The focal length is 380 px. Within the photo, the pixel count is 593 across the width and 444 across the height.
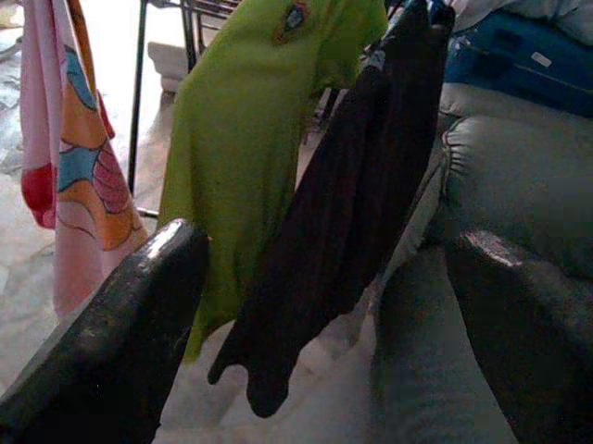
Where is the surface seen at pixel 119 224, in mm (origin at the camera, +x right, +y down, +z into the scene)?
(-160, 6, 337)

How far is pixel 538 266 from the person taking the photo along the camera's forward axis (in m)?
0.074

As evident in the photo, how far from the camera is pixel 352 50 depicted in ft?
1.260

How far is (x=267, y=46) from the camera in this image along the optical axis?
312 mm

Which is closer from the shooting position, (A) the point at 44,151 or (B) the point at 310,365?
(A) the point at 44,151

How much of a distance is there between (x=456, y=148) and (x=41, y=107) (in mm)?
529

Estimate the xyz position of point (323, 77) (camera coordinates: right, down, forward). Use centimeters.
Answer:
(2.9, -14.8, 39.2)

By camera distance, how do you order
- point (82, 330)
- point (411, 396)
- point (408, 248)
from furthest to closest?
point (408, 248)
point (411, 396)
point (82, 330)

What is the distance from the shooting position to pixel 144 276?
0.070m

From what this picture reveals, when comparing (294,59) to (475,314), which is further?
(294,59)

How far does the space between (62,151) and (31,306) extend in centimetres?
65.3

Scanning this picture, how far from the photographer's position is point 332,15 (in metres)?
0.342

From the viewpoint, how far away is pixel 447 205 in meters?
0.558

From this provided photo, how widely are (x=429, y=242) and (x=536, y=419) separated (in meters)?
0.545

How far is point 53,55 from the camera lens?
0.308m

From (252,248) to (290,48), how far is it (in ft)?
0.683

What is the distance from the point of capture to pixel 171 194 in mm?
340

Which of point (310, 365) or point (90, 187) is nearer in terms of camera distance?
point (90, 187)

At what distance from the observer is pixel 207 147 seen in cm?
32.9

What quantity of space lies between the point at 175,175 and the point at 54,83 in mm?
129

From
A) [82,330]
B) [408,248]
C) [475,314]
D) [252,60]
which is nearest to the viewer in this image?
[82,330]

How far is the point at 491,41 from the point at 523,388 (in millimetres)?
859

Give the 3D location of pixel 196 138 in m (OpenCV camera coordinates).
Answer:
(-0.085, -0.069, 0.321)
